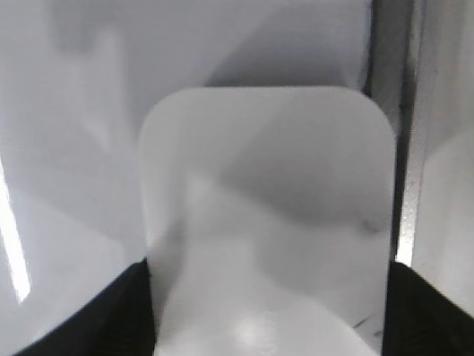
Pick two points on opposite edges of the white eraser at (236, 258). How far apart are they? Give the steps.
Physical size ≈ 5.9 cm
Edges: (149, 258), (388, 258)
Size in the image = 388 − 149 = 239 px
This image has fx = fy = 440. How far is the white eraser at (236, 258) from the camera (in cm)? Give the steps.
Distance from the camera = focal length × physical size ÷ size in the image = 440 × 5.9 ÷ 239 = 10.9 cm
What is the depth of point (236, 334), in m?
0.115
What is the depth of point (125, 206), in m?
0.141
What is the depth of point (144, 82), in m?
0.126
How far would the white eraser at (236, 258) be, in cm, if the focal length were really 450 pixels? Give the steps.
Distance from the camera = focal length × physical size ÷ size in the image = 450 × 5.9 ÷ 239 = 11.1 cm
